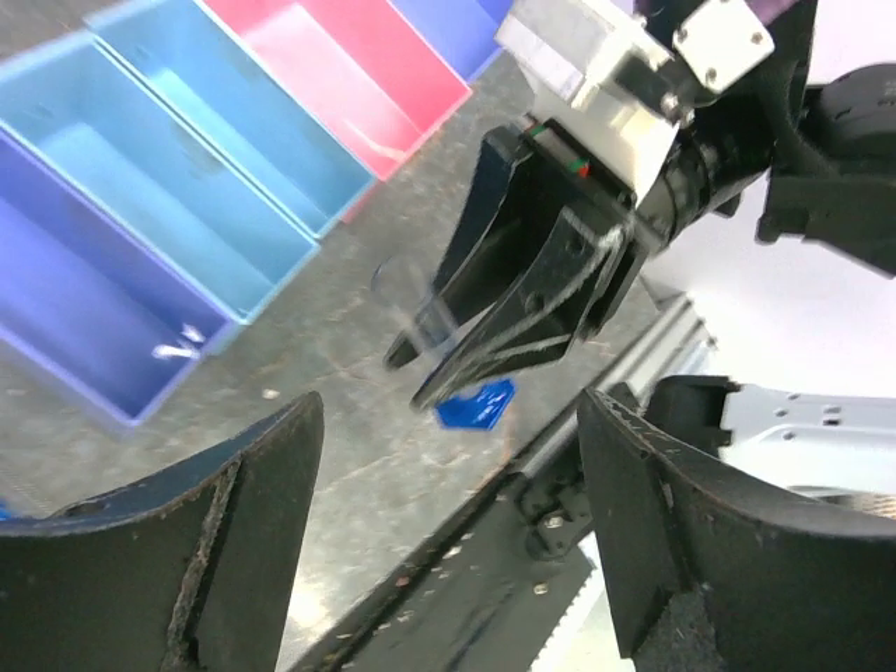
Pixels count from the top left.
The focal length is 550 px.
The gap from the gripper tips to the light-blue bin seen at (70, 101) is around 12.8 inches.
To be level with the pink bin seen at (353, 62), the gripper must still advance 16.8 inches.
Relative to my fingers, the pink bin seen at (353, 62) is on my left.
